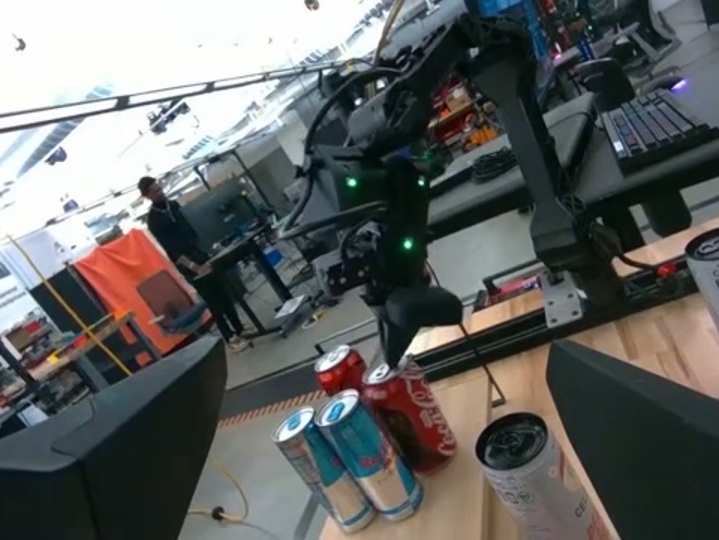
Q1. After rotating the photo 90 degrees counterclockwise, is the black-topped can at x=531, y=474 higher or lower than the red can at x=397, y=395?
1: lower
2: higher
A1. 2

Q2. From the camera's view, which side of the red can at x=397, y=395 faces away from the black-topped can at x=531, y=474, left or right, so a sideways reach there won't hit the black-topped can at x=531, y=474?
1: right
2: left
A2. 2

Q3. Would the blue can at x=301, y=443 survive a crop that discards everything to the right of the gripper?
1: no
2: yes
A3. 2

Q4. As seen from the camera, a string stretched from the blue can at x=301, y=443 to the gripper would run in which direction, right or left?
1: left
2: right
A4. 2

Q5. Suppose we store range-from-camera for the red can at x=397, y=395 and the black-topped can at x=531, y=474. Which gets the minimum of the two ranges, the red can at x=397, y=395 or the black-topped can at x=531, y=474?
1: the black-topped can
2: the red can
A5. 1

